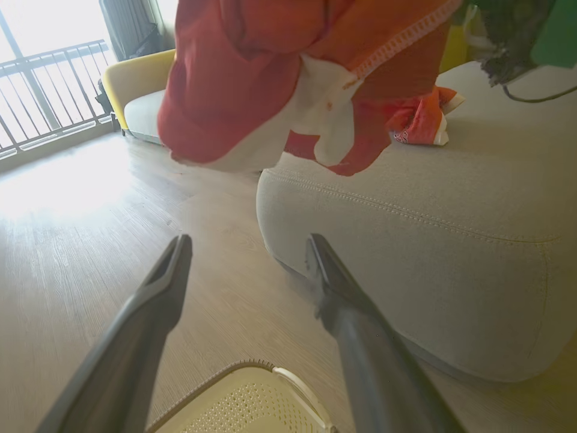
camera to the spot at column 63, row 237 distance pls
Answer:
about 4.0 feet
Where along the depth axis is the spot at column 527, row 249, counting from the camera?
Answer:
about 1.2 feet
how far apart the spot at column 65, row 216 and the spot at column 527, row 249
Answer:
about 5.8 feet
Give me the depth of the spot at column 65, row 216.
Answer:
about 4.6 feet
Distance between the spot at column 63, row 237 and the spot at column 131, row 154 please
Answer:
about 3.4 feet
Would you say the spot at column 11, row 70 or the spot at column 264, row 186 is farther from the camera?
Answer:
the spot at column 11, row 70
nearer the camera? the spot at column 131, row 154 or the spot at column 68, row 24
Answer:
the spot at column 131, row 154
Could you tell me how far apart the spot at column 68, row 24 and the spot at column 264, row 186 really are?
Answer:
about 11.2 feet
